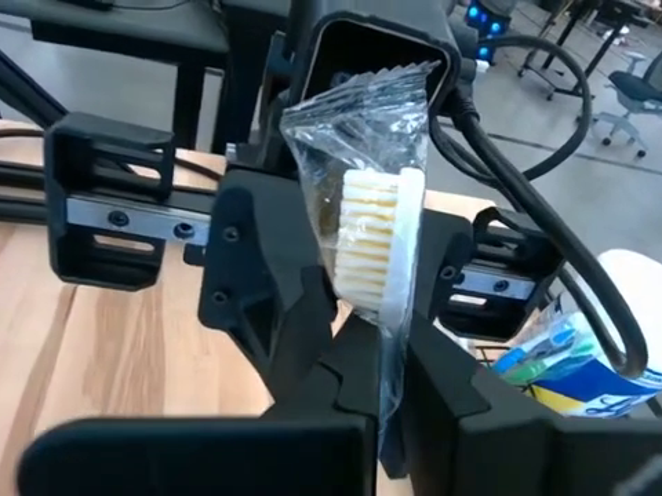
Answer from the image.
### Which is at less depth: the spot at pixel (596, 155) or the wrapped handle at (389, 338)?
the wrapped handle at (389, 338)

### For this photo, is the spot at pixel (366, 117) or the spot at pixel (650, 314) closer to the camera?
the spot at pixel (366, 117)

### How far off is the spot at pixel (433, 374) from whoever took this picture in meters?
0.07 metres

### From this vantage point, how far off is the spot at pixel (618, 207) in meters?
3.18 metres

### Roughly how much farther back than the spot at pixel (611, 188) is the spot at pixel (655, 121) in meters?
1.65 metres

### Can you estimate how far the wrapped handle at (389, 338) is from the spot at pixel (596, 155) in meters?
4.44 metres

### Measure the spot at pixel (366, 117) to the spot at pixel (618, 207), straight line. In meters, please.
3.72 metres

